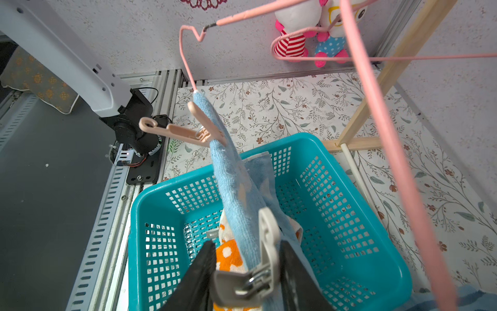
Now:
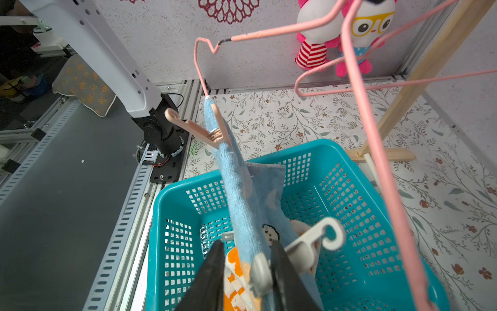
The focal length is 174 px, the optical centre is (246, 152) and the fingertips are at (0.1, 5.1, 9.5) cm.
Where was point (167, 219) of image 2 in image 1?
[147, 224]
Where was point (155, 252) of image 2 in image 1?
[136, 260]
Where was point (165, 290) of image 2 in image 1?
[149, 297]
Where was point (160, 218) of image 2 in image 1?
[139, 224]
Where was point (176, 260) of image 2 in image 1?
[159, 264]
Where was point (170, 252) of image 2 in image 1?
[152, 257]
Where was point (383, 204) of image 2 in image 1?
[358, 193]
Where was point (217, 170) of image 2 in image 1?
[201, 169]
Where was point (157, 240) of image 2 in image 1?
[137, 248]
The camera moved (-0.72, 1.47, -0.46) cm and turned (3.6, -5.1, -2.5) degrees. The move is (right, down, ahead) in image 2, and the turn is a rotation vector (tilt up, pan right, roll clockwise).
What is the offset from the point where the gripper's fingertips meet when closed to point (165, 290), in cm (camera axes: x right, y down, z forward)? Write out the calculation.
In image 1: (149, 297)
Lens distortion: small, but non-square pixels can throw off triangulation
Depth ≈ 24.0 cm
Right of the camera ≈ -11.2 cm
Down from the camera ≈ 17.9 cm
From the fingertips = (right, down, depth) - fingertips = (-11.2, 17.9, 24.0) - (0.1, 5.1, 9.5) = (-11.3, 12.8, 14.5) cm
Between the fingers? no
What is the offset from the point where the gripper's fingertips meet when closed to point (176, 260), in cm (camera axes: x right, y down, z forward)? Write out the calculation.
In image 1: (159, 264)
Lens distortion: small
With the camera's turn undone = (159, 264) rotated by (-3.6, 5.1, 2.5) degrees = (169, 271)
Parallax in y = 271 - 260 = 11 px
Pixels from centre = 271 - 152 = 119 px
Depth = (focal length × move down - pixels from centre × move ahead) / parallax = (174 × 1.47 - 119 × (-0.46)) / 11 = (255.78 - (-54.74)) / 11 = 310.52 / 11 = 28.2 cm
Right of the camera ≈ -11.5 cm
Down from the camera ≈ 16.3 cm
From the fingertips = (right, down, depth) - fingertips = (-11.5, 16.3, 28.2) - (0.1, 5.1, 9.5) = (-11.6, 11.2, 18.7) cm
Between the fingers? no
